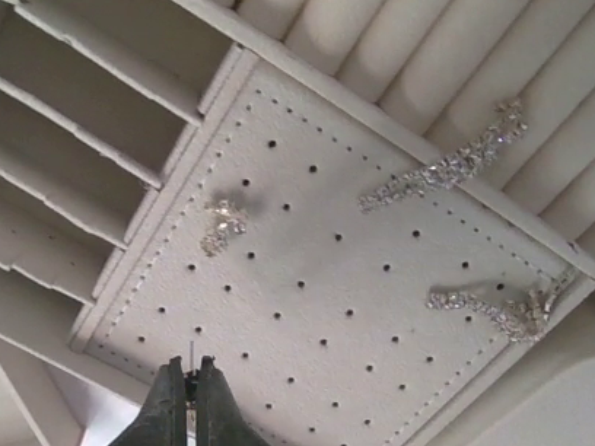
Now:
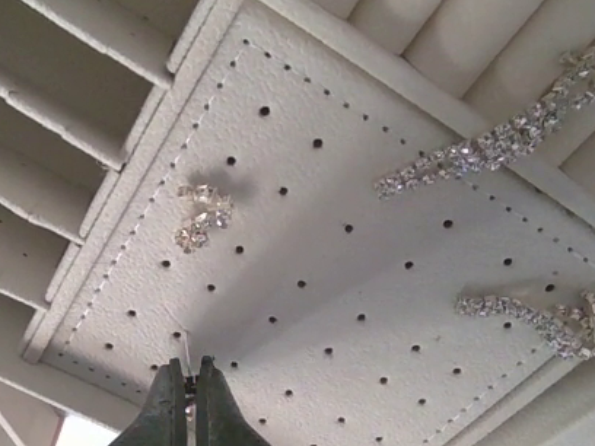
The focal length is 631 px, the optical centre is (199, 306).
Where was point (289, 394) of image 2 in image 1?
[291, 381]
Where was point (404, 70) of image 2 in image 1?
[378, 114]
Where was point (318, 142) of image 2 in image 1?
[313, 168]
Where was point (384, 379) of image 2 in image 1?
[370, 367]
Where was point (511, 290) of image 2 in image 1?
[469, 288]
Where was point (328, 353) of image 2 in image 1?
[323, 344]
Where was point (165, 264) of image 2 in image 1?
[191, 267]
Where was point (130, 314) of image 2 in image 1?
[160, 310]
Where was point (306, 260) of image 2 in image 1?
[305, 264]
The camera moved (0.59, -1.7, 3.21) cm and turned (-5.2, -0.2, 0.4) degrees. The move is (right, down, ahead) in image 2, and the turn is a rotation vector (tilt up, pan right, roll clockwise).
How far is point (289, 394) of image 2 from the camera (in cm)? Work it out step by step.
In image 1: (291, 381)
Lens distortion: small
Corrected for the turn = (291, 381) rotated by (5.2, 0.2, -0.4) degrees = (293, 323)
Shift in y = 323 - 394 = -71 px
Pixels from centre = 323 - 306 = 17 px
Depth = (focal length * move down - pixels from centre * move ahead) / shift = (631 * (-1.7) - 17 * 3.21) / (-71) = (-1072.7 - 54.57) / (-71) = -1127.27 / (-71) = 15.9 cm
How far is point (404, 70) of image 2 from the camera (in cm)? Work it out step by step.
In image 1: (378, 114)
Lens distortion: small
Corrected for the turn = (378, 114) rotated by (5.2, 0.2, -0.4) degrees = (385, 48)
Shift in y = 48 - 70 = -22 px
Pixels from centre = 48 - 306 = -258 px
Depth = (focal length * move down - pixels from centre * move ahead) / shift = (631 * (-1.7) - (-258) * 3.21) / (-22) = (-1072.7 - (-828.18)) / (-22) = -244.52 / (-22) = 11.1 cm
